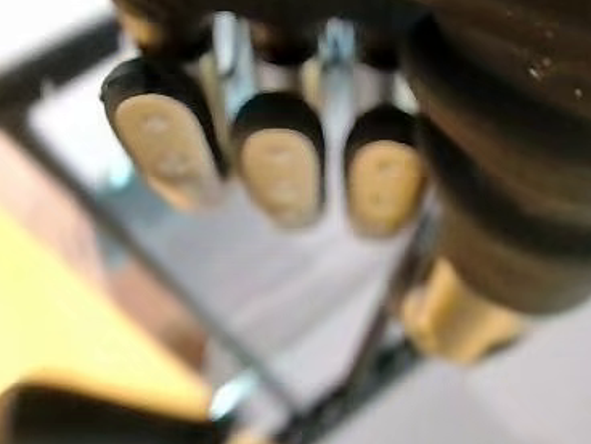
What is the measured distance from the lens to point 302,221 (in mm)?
112

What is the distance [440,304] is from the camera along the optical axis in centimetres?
9.7

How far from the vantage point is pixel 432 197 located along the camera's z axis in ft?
0.403

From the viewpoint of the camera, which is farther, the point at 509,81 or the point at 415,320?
the point at 415,320

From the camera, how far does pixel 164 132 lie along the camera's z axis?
0.308 ft

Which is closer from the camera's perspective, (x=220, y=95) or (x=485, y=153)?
(x=485, y=153)

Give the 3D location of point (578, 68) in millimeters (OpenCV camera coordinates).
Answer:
(25, -13, 43)

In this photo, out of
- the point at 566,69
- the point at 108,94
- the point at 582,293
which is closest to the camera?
the point at 566,69

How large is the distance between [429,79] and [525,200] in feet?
0.060

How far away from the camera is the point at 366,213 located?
100 mm

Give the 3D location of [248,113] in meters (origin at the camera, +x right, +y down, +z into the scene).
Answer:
(-0.009, -0.021, 0.097)

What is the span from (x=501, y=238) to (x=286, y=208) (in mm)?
54

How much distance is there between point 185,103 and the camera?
0.091m

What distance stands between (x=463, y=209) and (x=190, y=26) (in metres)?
0.053

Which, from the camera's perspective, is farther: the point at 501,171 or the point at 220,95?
the point at 220,95

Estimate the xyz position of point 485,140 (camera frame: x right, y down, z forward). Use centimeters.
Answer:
(2.1, -0.9, 5.4)

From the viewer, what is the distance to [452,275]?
0.084 metres

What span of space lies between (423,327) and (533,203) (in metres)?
0.061

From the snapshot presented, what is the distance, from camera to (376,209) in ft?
0.323

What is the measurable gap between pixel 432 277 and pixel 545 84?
0.063m

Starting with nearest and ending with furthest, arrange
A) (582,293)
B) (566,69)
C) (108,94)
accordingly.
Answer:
(566,69), (582,293), (108,94)

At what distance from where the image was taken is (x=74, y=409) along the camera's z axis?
7.35 inches

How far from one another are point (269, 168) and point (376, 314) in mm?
450
